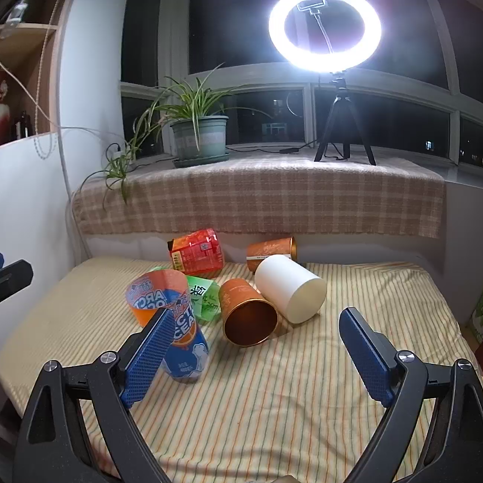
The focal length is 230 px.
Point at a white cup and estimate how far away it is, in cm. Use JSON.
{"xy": [295, 291], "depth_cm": 27.7}
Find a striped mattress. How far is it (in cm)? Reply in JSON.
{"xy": [287, 405], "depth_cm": 19.9}
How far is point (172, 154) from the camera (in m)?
1.06
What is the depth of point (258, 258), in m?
0.40
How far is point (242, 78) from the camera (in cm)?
87.7
